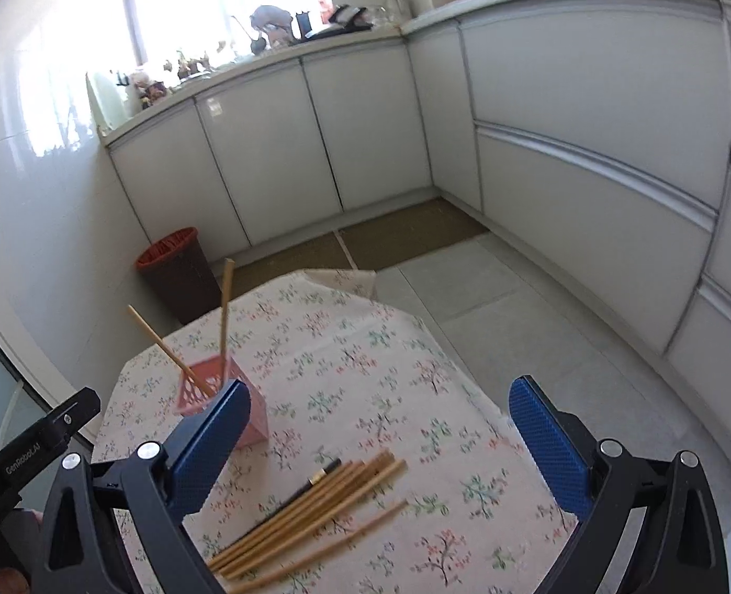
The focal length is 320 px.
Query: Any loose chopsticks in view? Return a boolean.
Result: true
